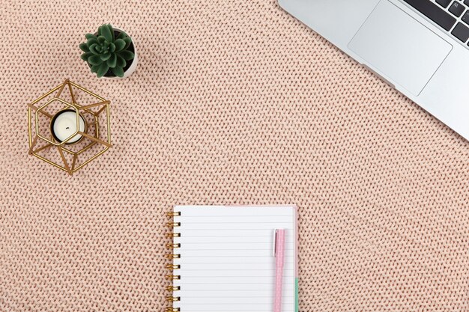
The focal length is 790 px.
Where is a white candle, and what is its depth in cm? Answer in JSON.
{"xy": [67, 126], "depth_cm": 91.9}
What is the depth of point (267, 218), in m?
0.927
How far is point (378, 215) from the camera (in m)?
0.933
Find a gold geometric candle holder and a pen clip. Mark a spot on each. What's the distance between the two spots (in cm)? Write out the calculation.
Gold geometric candle holder: at (69, 126), depth ≈ 91.9 cm
Pen clip: at (275, 244), depth ≈ 91.8 cm
Difference across the image ≈ 27.5 cm
Depth difference = 91.9 - 91.8 = 0.1 cm
Straight-line distance = sqrt(difference across the image^2 + depth difference^2) = sqrt(27.5^2 + 0.1^2) = 27.5 cm
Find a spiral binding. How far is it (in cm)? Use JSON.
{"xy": [171, 265], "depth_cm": 92.7}
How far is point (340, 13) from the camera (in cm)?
92.7
